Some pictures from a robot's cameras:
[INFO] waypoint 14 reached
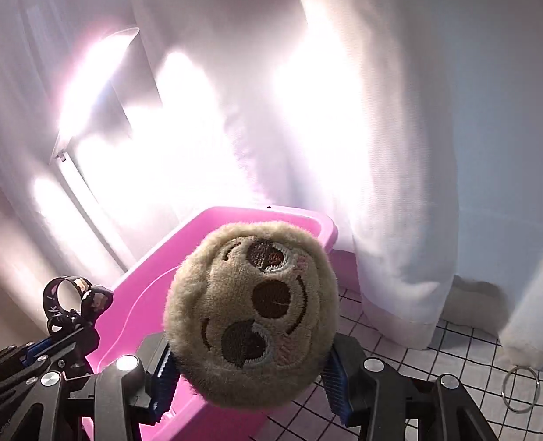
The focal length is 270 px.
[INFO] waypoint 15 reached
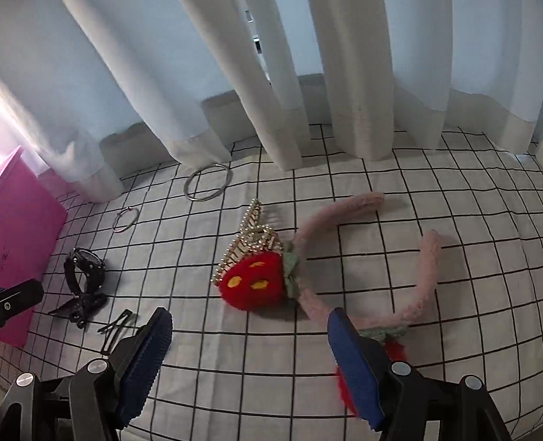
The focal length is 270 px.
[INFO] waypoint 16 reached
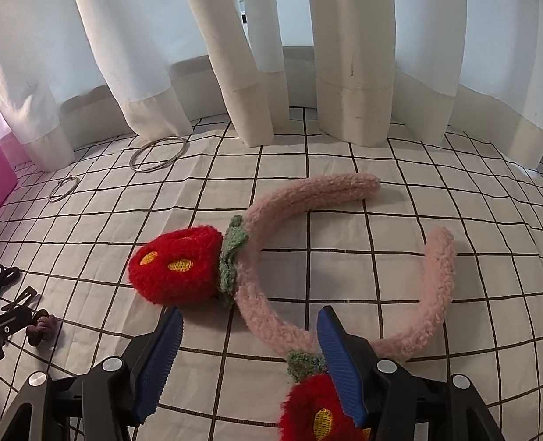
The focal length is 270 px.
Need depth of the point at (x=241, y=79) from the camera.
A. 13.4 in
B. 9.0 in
B.
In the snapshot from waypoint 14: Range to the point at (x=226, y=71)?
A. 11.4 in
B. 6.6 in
A.
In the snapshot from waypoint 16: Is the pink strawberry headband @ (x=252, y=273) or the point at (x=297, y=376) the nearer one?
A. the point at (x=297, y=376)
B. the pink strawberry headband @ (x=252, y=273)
A.
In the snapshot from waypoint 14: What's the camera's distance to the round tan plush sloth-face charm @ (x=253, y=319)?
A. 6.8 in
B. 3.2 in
B.
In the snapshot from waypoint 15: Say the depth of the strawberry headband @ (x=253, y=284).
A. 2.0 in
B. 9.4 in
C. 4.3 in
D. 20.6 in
B.
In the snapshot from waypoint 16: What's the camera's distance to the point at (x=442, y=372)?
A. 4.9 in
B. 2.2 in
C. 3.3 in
A.
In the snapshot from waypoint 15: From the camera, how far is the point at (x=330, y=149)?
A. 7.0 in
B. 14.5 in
B.
